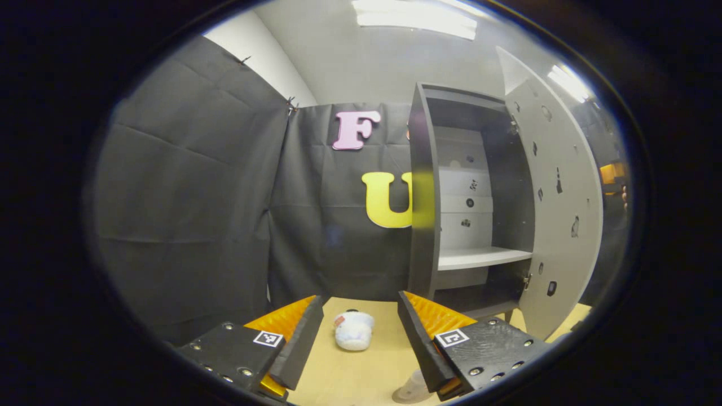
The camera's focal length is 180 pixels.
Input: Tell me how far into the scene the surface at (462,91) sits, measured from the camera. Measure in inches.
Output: 17.7 inches
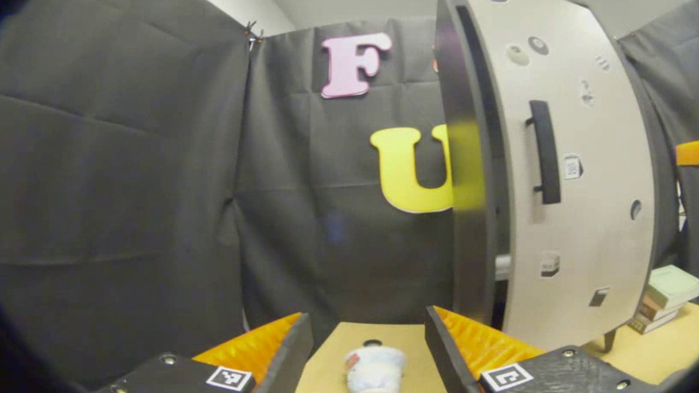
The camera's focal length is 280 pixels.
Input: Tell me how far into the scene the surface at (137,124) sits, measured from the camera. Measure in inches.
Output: 22.4 inches
